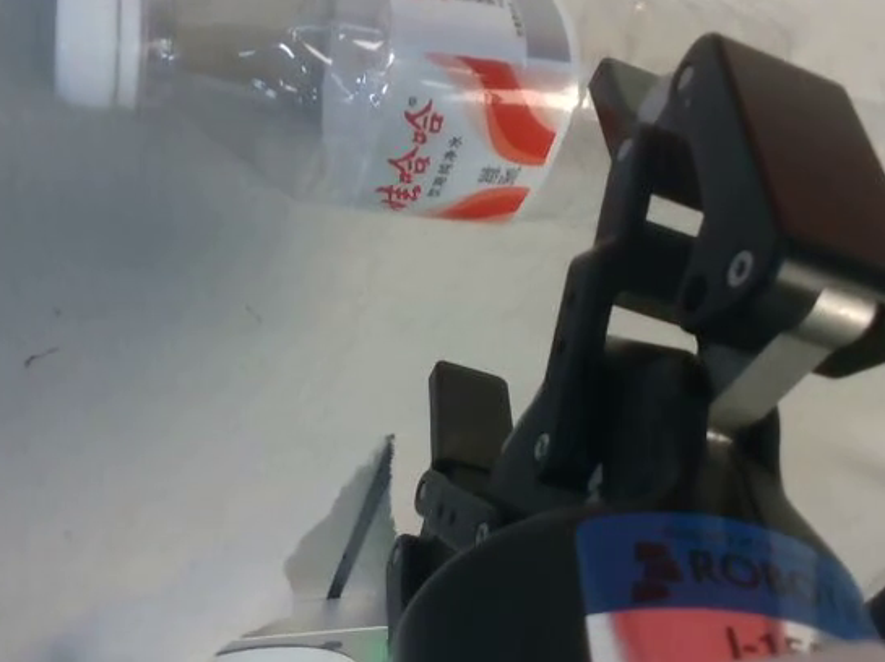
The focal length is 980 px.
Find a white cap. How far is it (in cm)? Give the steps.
Position in the image: (98, 0)
Endpoints: (56, 37), (142, 37)
Size in the image = 142 − 56 = 86 px
Actual size ≈ 1.9 cm
Depth = focal length × actual size ÷ size in the image = 980 × 1.9 ÷ 86 = 21.7 cm
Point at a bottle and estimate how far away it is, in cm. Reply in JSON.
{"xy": [418, 90], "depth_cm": 23.3}
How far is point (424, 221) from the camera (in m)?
0.35
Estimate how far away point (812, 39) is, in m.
0.32
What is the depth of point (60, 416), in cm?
39.2
